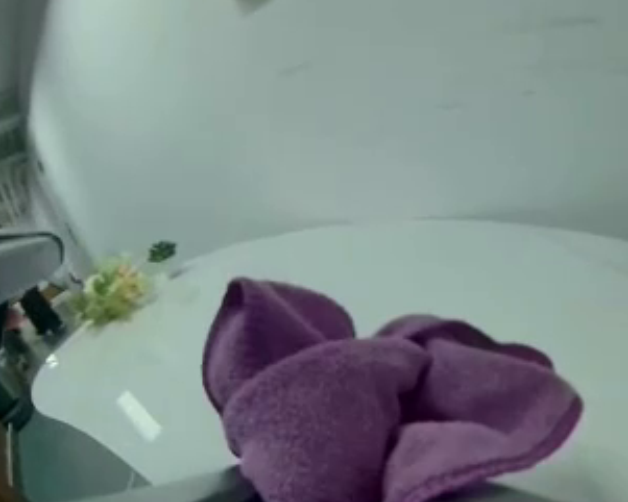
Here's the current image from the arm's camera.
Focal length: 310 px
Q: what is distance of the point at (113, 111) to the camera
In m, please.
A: 1.157
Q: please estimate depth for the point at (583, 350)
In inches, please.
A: 7.3
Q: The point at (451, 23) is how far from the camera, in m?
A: 0.378
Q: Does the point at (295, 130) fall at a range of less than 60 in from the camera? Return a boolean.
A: True
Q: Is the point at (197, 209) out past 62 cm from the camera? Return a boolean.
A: True
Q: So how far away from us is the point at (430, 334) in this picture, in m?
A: 0.106
